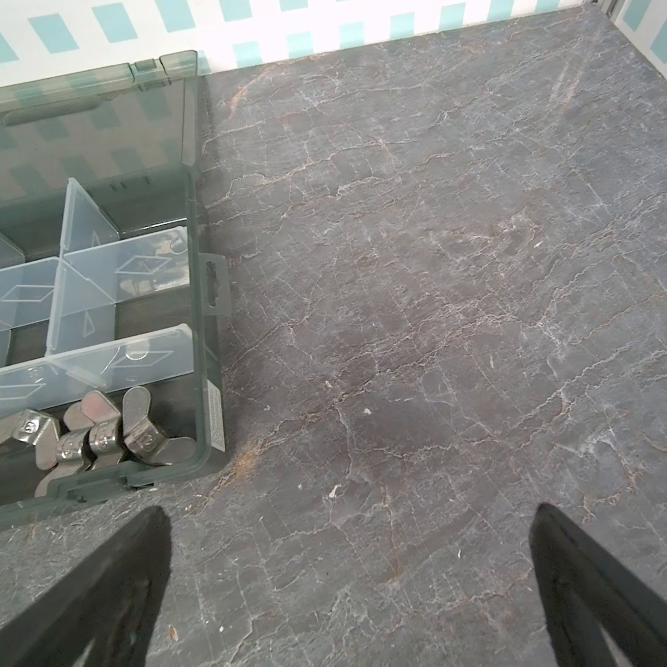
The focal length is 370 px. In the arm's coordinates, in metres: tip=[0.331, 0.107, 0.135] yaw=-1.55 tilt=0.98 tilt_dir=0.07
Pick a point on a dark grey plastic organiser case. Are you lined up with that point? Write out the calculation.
Dark grey plastic organiser case: pixel (28, 281)
Going straight down, the gripper lands at: (363, 537)
Gap right in the image ≈ -0.201 m
Gap up in the image ≈ 0.130 m
Image right, in the arm's axes = (cos(yaw), sin(yaw)) = (cos(-1.55), sin(-1.55)) = (0.021, -1.000)
Image up, in the arm's axes = (-sin(yaw), cos(yaw)) = (1.000, 0.021)
Move = gap right × image right + gap up × image up = -0.201 × (0.021, -1.000) + 0.130 × (1.000, 0.021) = (0.126, 0.204) m
New position = tip + move = (0.331, 0.107) + (0.126, 0.204) = (0.457, 0.311) m
Distance to move = √(0.126² + 0.204²) = 0.240 m
Lined up (within 0.02 m)? 0.240 ≥ 0.02, so no
